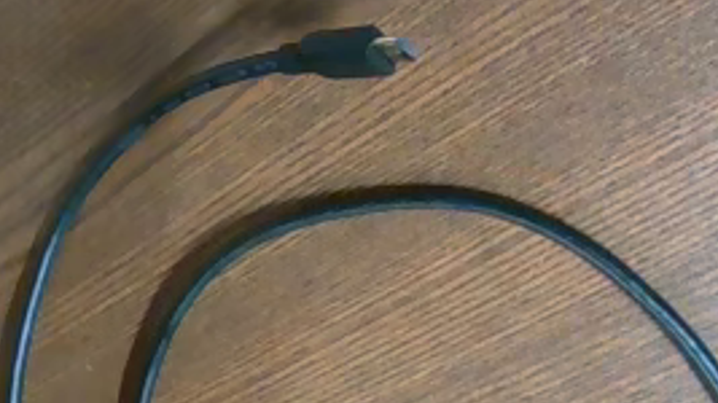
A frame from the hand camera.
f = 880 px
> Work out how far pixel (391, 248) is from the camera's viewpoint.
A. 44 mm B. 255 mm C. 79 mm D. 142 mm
B. 255 mm
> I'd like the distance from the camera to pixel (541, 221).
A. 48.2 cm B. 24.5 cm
B. 24.5 cm
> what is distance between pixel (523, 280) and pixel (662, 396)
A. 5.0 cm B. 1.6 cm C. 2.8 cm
A. 5.0 cm
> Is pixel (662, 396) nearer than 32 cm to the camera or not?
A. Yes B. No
A. Yes
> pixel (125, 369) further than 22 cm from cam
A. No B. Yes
B. Yes
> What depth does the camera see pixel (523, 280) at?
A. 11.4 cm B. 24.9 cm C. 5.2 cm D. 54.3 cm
B. 24.9 cm
